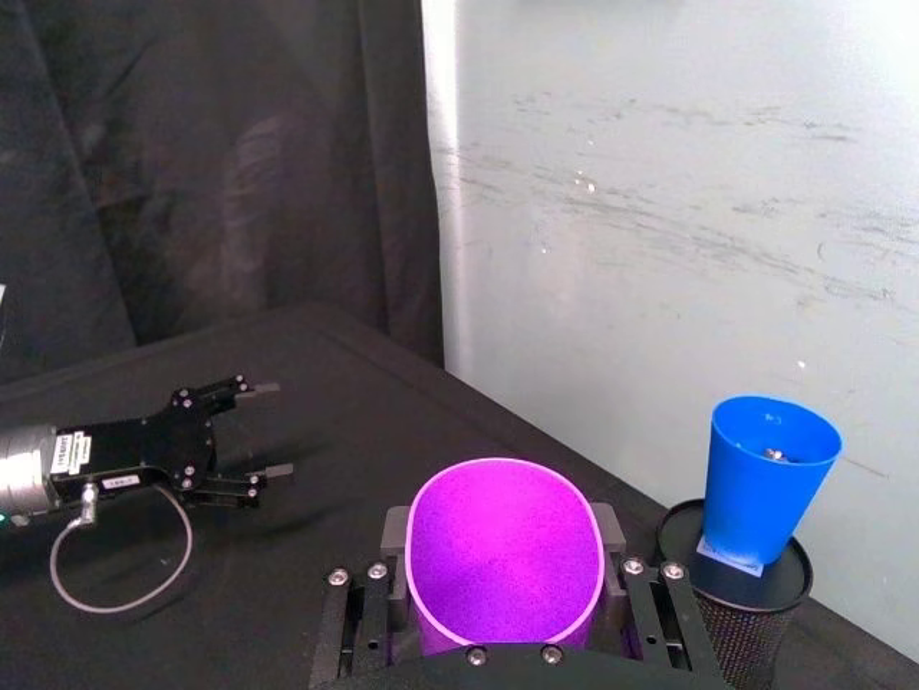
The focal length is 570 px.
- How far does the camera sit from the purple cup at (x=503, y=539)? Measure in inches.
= 6.6
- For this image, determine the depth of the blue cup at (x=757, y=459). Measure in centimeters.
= 28.2
